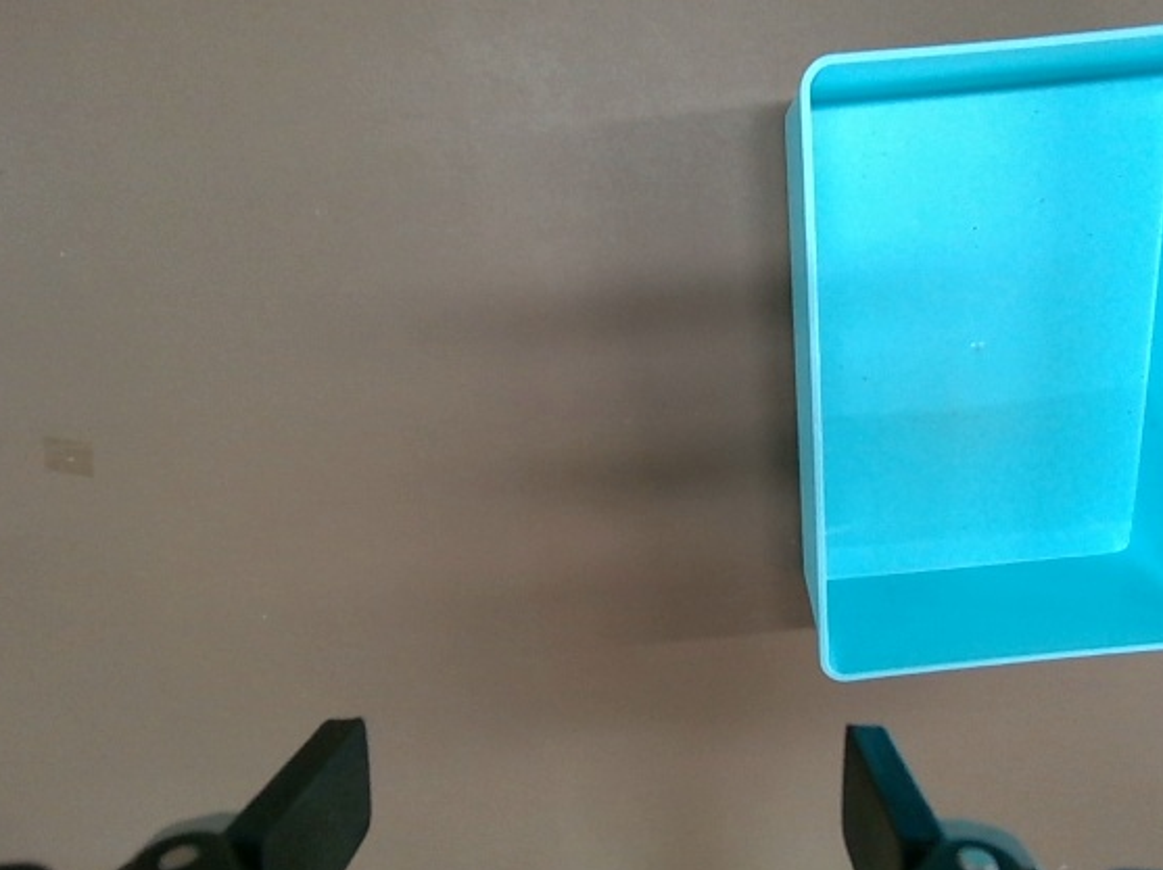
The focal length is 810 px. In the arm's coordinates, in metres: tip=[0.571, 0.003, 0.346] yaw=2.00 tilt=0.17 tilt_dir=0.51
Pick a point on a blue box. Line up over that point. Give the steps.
Blue box: pixel (807, 366)
Where the gripper would land: (635, 388)
Error right in the image ≈ 0.092 m
Error up in the image ≈ 0.026 m
Image right, in the arm's axes = (cos(yaw), sin(yaw)) = (cos(2.00), sin(2.00)) = (-0.416, 0.909)
Image up, in the arm's axes = (-sin(yaw), cos(yaw)) = (-0.909, -0.416)
Move = error right × image right + error up × image up = 0.092 × (-0.416, 0.909) + 0.026 × (-0.909, -0.416) = (-0.062, 0.073) m
New position = tip + move = (0.571, 0.003) + (-0.062, 0.073) = (0.509, 0.076) m
Distance to move = √((-0.062)² + 0.073²) = 0.096 m
Lined up before the move (within 0.02 m)? 0.096 ≥ 0.02, so no
